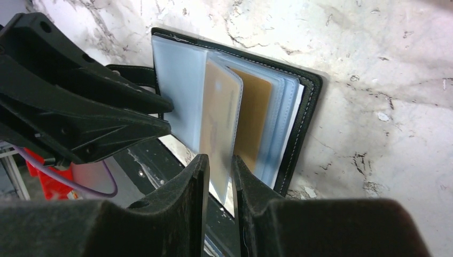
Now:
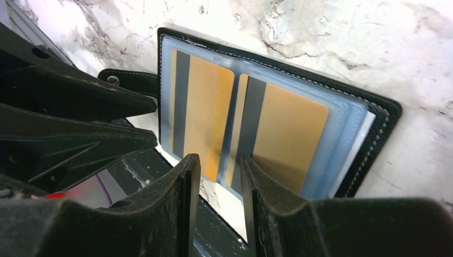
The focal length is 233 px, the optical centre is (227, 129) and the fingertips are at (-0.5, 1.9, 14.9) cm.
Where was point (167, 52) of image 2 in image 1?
[158, 46]
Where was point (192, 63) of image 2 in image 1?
[178, 56]
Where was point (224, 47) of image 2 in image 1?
[202, 41]
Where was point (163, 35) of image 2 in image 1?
[155, 33]
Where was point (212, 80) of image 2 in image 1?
[193, 69]
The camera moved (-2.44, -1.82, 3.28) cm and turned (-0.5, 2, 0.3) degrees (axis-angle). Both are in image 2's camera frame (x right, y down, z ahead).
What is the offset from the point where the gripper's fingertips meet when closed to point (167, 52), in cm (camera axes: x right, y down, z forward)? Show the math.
Same point in image 1: (158, 46)
Lens distortion: small
With the camera's turn undone = (158, 46) rotated by (0.5, -2, -0.3) degrees = (148, 43)
Parallax in x = 148 - 167 = -19 px
Pixels from centre = 148 - 227 = -79 px
Depth = (focal length * move right - pixels from centre * move ahead) / parallax = (233 * (-2.44) - (-79) * 3.28) / (-19) = (-568.52 - (-259.12)) / (-19) = -309.4 / (-19) = 16.3 cm
Right of the camera ≈ -4.3 cm
Down from the camera ≈ -5.5 cm
Offset = (right, down, depth) - fingertips = (-4.3, -5.5, 16.3) - (-0.5, 1.9, 14.9) = (-3.8, -7.4, 1.4) cm
Between the fingers? no
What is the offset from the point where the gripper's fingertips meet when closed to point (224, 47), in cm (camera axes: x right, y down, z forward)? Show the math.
Same point in image 1: (202, 41)
Lens distortion: small
With the camera's turn undone = (202, 41) rotated by (0.5, -2, -0.3) degrees = (193, 38)
Parallax in x = 193 - 224 = -31 px
Pixels from centre = 193 - 227 = -34 px
Depth = (focal length * move right - pixels from centre * move ahead) / parallax = (233 * (-2.44) - (-34) * 3.28) / (-31) = (-568.52 - (-111.52)) / (-31) = -457 / (-31) = 14.7 cm
Right of the camera = (x - centre x) * depth / focal length = (224 - 227) * 14.7 / 233 = -0.2 cm
Down from the camera = (y - centre y) * depth / focal length = (47 - 129) * 14.7 / 233 = -5.2 cm
Offset = (right, down, depth) - fingertips = (-0.2, -5.2, 14.7) - (-0.5, 1.9, 14.9) = (0.3, -7.1, -0.2) cm
Between the fingers? no
